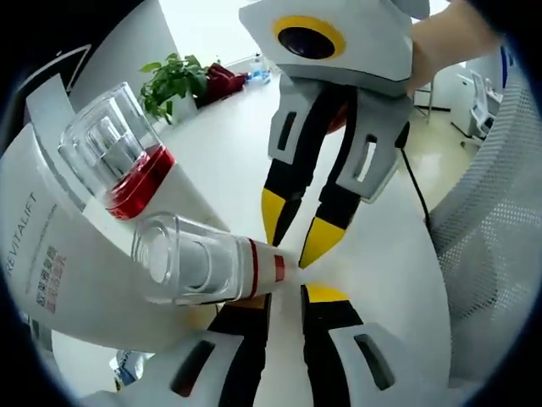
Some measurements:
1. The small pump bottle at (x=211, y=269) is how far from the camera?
I'd say 54 mm.
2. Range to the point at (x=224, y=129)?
Its depth is about 402 mm.
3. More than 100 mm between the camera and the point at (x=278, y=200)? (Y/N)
Y
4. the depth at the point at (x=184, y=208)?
79 mm from the camera.
